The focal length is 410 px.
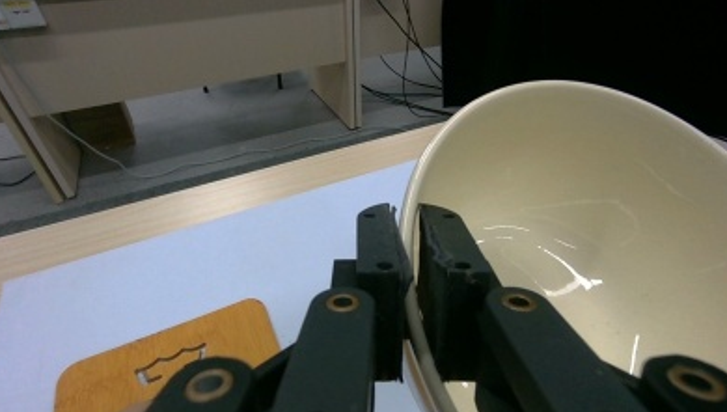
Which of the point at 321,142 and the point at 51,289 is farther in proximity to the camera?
the point at 321,142

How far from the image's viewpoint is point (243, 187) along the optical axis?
1.563 ft

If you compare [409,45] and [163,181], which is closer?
[163,181]

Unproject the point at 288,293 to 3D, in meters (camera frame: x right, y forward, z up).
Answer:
(-0.061, 0.328, -0.071)

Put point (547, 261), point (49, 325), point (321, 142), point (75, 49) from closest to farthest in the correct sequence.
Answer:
point (547, 261), point (49, 325), point (75, 49), point (321, 142)

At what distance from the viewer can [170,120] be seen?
2.06 metres

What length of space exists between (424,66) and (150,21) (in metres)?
1.62

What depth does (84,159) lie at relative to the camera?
1.77 meters

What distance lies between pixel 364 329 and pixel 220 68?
1647 millimetres

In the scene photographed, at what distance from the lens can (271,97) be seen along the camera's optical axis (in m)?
2.25

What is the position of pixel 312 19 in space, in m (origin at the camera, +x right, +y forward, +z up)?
(-0.197, 1.564, 0.719)

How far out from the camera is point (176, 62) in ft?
4.74

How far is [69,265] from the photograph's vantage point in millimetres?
360

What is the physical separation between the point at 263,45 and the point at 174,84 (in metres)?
0.36

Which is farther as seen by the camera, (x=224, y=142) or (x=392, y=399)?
(x=224, y=142)

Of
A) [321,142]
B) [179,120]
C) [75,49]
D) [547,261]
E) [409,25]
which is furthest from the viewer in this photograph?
[179,120]

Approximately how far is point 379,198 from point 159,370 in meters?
0.25

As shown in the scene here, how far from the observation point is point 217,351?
0.28m

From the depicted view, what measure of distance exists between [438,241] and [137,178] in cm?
183.2

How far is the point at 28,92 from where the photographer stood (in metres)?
1.31

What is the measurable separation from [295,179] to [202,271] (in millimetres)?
173

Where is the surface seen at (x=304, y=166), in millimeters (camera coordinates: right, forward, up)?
(-73, 509, 49)

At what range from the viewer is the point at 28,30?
3.988 feet
